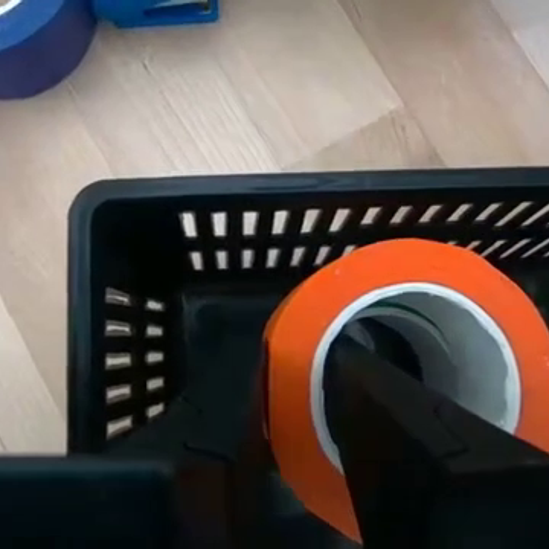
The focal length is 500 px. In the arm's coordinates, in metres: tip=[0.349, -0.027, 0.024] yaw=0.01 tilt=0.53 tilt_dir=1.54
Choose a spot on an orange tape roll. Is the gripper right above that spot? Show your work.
Orange tape roll: pixel (409, 275)
Where the gripper would land: (302, 358)
Error right in the image: about 0.018 m
Error up in the image: about 0.015 m
Image right, in the arm's axes = (cos(yaw), sin(yaw)) = (cos(0.01), sin(0.01)) = (1.000, 0.010)
Image up, in the arm's axes = (-sin(yaw), cos(yaw)) = (-0.010, 1.000)
Move = error right * image right + error up * image up = 0.018 * (1.000, 0.010) + 0.015 * (-0.010, 1.000) = (0.018, 0.015) m
Target = tip + move = (0.349, -0.027) + (0.018, 0.015) = (0.367, -0.012) m
Distance to move = sqrt(0.018^2 + 0.015^2) = 0.023 m
Lined up (within 0.02 m)? 0.023 >= 0.02, so no
